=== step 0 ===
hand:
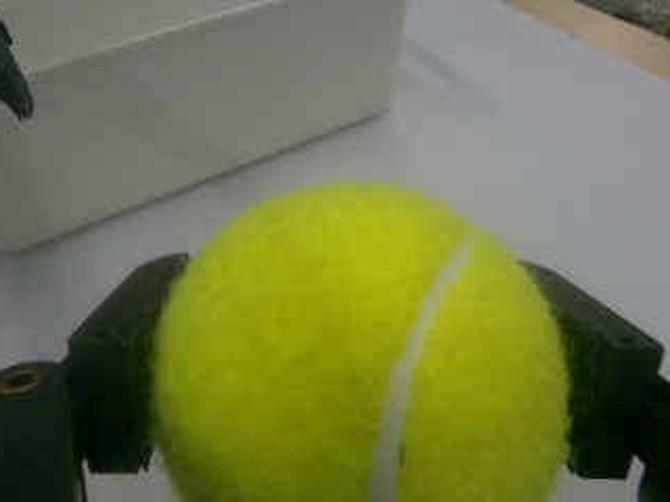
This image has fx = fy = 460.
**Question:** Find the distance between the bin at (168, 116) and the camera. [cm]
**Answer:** It's 22.5 centimeters away.

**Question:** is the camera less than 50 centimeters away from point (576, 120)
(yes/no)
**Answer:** Yes.

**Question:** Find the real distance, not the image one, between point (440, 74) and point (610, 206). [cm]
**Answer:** The distance is about 15.9 centimeters.

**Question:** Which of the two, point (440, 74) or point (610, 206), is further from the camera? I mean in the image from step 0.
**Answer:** I think point (440, 74).

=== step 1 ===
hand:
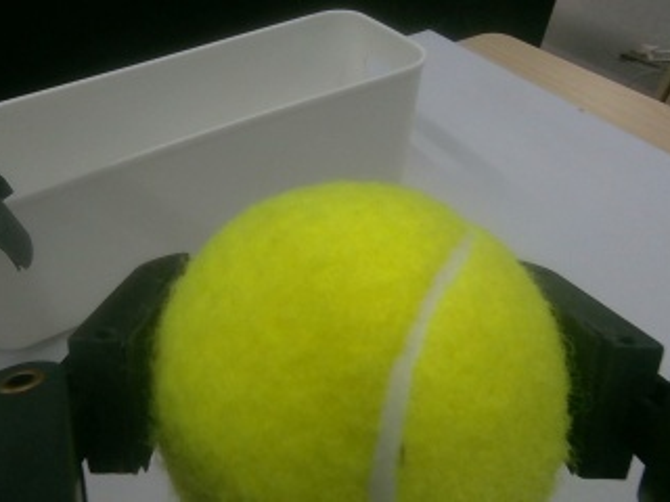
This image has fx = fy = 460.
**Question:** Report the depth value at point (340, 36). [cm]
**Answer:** About 30.4 centimeters.

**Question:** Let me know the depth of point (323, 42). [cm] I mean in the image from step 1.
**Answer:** I'd estimate 30.4 centimeters.

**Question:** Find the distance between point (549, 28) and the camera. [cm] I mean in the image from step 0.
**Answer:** Around 40.0 centimeters.

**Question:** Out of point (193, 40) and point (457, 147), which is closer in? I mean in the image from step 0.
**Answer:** Point (193, 40) is in front.

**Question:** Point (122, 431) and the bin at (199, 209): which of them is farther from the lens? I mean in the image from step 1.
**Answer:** the bin at (199, 209)

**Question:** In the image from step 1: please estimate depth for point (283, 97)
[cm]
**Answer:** Close to 31.2 centimeters.

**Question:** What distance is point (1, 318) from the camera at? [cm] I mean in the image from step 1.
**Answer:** It's 21.0 centimeters away.

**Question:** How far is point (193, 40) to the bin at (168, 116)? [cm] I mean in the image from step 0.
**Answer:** Roughly 4.0 centimeters.

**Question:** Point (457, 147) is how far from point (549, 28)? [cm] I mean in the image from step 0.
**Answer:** Around 19.3 centimeters, point to point.

